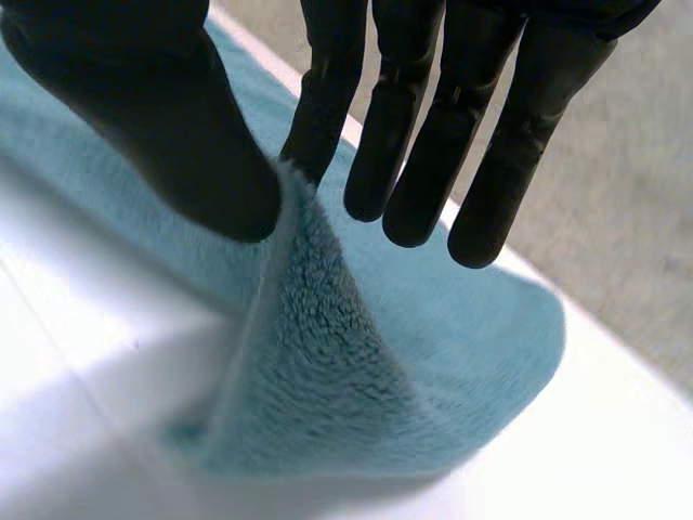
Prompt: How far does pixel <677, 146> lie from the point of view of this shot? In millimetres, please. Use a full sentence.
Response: Pixel <677, 146> lies at roughly 474 millimeters from the camera.

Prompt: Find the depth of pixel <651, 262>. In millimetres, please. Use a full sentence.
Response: Pixel <651, 262> sits 506 millimeters from the camera.

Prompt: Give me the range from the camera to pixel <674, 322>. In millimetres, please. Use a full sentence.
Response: Pixel <674, 322> lies at roughly 504 millimeters from the camera.

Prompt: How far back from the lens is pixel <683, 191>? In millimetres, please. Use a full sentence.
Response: Pixel <683, 191> is at a depth of 478 millimeters.

